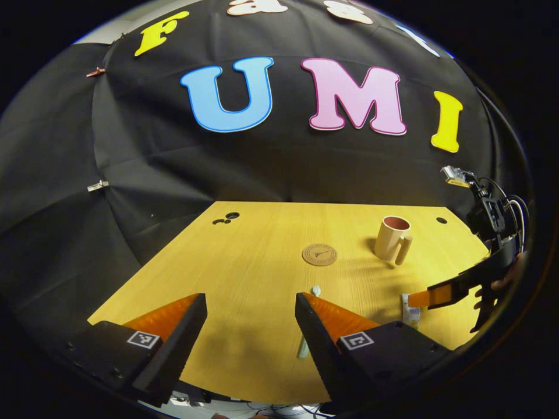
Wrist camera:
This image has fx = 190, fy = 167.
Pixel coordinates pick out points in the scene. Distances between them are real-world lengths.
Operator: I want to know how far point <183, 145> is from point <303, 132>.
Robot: 44.6cm
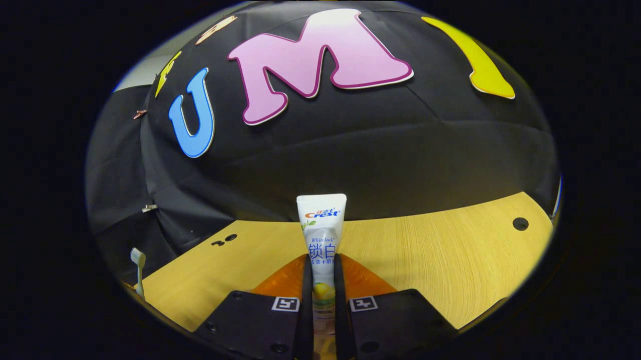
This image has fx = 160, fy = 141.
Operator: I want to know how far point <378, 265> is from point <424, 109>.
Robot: 31.7cm
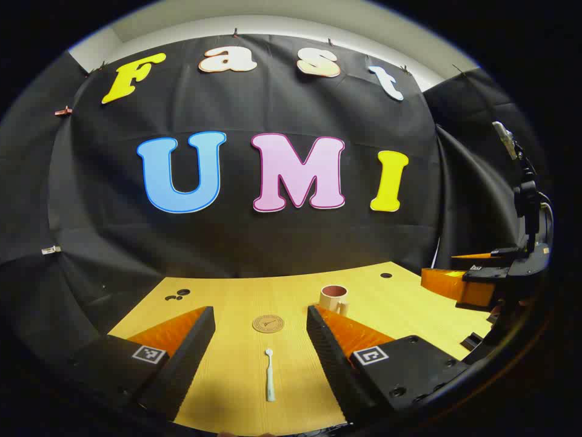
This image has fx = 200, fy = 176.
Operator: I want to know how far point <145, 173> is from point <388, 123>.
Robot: 103.8cm
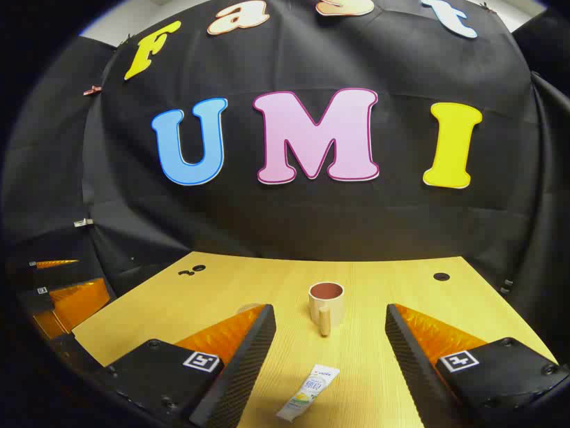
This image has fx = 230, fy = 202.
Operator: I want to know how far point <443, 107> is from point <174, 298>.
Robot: 102.7cm
